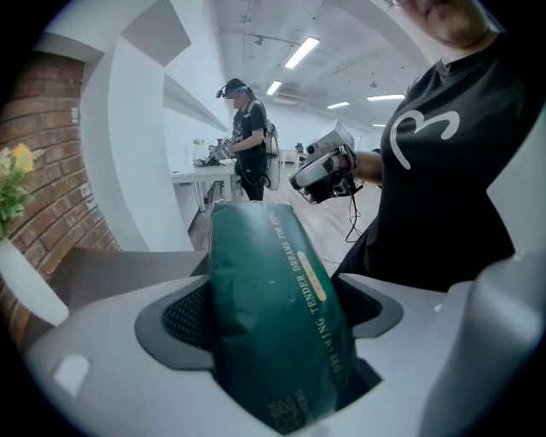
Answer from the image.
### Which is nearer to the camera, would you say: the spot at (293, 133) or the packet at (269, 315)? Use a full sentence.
Comparing the spot at (293, 133) with the packet at (269, 315), the nearer to the camera is the packet at (269, 315).

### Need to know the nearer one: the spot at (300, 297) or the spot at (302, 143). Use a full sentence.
Weighing the spot at (300, 297) against the spot at (302, 143) for camera distance, the nearer is the spot at (300, 297).

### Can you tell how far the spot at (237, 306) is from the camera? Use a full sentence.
The camera is separated from the spot at (237, 306) by 7 cm.

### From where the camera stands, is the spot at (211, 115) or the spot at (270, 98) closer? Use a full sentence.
Checking the spot at (211, 115) against the spot at (270, 98), the one with less depth is the spot at (211, 115).

